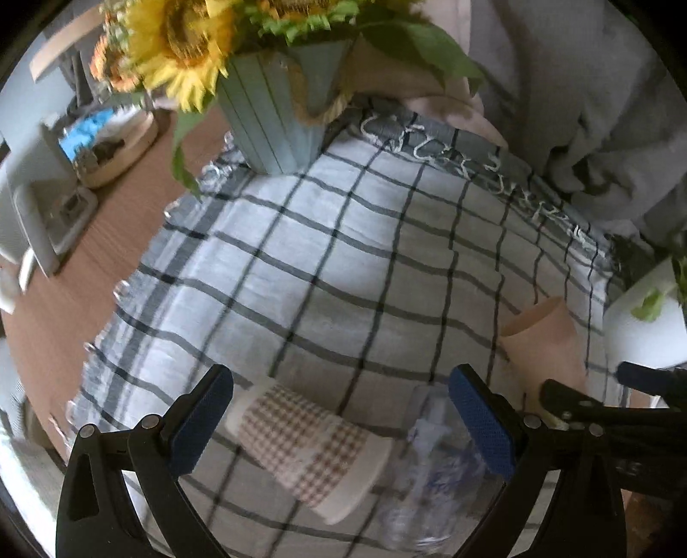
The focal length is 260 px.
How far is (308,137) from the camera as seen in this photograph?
9.37 inches

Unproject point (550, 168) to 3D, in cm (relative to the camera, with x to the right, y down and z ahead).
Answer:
(29.5, -17.4, 25.2)

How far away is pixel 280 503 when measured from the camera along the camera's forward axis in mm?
158

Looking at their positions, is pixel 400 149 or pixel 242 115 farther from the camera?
pixel 400 149

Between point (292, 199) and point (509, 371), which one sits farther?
point (292, 199)

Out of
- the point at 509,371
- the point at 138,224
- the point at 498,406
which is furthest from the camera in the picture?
the point at 138,224

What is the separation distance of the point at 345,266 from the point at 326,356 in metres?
0.082

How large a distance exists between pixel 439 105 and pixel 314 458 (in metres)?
0.417

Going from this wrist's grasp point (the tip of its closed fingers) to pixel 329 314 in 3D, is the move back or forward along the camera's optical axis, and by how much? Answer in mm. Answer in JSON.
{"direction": "forward", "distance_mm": 91}

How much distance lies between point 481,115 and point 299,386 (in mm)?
418

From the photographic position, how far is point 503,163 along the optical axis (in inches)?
10.94

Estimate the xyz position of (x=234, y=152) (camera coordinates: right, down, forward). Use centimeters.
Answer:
(-13.8, -18.2, 29.1)

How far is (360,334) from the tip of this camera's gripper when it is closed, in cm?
8.8

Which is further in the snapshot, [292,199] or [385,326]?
[292,199]

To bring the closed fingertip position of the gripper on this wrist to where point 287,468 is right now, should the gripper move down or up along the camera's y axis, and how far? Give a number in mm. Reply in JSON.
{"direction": "down", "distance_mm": 66}

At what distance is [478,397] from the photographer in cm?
8.1

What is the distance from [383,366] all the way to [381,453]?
8.4 cm

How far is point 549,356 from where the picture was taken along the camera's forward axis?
159 mm

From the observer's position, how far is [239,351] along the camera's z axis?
202 millimetres

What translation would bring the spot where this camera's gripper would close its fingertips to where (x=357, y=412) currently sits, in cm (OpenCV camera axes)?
(1.3, 6.0, 6.2)

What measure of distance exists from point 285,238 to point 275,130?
0.107m

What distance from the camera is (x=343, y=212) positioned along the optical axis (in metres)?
0.262

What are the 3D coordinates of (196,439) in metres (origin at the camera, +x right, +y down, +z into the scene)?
(-0.049, 0.050, 0.069)

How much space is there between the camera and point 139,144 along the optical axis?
0.279 metres

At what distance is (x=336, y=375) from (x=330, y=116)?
23.3 centimetres

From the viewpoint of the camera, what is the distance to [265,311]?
0.712ft

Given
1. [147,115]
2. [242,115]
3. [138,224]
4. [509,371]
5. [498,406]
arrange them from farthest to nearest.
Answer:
1. [147,115]
2. [138,224]
3. [509,371]
4. [242,115]
5. [498,406]
